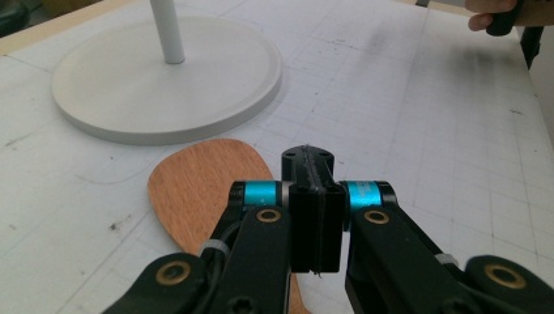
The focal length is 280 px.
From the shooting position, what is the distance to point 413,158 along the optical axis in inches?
8.54

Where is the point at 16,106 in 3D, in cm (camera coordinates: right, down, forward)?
(-21.8, -4.2, 23.6)

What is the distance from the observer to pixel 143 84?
24.8cm

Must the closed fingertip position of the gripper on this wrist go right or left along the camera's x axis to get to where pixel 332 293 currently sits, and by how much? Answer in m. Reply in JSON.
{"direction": "right", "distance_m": 0.019}

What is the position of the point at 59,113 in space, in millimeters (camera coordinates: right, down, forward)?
(-180, -36, 233)

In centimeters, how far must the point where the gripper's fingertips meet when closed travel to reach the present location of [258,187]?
3.7

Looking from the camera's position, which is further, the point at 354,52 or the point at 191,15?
the point at 191,15

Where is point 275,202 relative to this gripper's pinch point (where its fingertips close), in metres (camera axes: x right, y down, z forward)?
(-0.010, 0.005, -0.037)

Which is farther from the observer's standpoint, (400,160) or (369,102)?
(369,102)

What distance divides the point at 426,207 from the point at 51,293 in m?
0.219

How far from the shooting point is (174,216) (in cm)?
16.4

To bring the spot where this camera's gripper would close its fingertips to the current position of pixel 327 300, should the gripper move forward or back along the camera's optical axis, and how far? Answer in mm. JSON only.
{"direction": "forward", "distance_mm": 31}

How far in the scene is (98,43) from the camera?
0.958 feet

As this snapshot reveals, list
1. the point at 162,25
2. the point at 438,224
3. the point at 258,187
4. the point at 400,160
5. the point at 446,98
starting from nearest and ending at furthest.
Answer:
1. the point at 258,187
2. the point at 438,224
3. the point at 400,160
4. the point at 162,25
5. the point at 446,98

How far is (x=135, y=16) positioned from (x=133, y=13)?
1.0 centimetres

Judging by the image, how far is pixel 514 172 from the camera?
21.2 centimetres

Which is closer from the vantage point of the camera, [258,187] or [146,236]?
[258,187]

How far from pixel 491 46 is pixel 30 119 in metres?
0.504

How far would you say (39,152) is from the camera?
0.664ft

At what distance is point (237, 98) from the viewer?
23.9cm

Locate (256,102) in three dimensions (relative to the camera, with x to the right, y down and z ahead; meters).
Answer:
(-0.017, -0.045, 0.237)

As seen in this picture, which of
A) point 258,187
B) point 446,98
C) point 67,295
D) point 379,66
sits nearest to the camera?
point 258,187

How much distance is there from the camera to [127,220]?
0.170m

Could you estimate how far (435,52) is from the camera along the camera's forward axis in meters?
0.339

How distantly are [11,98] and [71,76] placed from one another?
5.1cm

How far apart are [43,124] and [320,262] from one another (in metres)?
0.250

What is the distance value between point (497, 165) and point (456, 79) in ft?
0.407
